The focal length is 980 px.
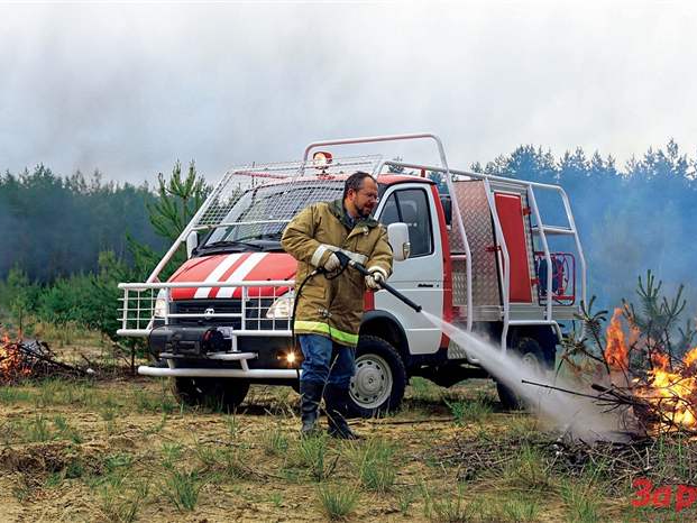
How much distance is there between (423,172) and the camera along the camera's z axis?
9.83 meters

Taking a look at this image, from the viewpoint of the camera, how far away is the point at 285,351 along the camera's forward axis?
8246 millimetres

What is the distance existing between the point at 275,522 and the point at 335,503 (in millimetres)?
306

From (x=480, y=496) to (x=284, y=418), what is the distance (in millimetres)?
3328

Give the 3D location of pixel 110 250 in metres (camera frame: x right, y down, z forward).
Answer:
(-3.33, -0.15, 13.74)

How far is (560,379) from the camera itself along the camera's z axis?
7430mm

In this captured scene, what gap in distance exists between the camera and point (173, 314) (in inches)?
345

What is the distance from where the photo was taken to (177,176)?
40.8ft

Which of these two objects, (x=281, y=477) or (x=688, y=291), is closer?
(x=281, y=477)

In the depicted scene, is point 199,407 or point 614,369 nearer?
point 614,369

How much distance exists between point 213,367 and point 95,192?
3282 cm

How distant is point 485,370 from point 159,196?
16.2ft

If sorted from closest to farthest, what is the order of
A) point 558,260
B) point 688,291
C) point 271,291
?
point 271,291 → point 558,260 → point 688,291

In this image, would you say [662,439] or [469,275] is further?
[469,275]

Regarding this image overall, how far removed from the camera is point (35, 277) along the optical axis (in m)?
34.6

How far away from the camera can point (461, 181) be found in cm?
1069

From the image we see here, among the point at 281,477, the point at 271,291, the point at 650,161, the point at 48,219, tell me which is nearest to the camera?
the point at 281,477

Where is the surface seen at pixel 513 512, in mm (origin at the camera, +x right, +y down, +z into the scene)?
(798, 1214, 4772)

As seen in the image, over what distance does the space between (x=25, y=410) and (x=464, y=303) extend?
4.29 metres

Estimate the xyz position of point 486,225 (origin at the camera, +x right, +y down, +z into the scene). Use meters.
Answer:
(1.46, -0.39, 10.43)

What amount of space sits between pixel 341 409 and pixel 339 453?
1250mm

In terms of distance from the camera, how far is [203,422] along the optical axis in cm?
799

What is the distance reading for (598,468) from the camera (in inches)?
215
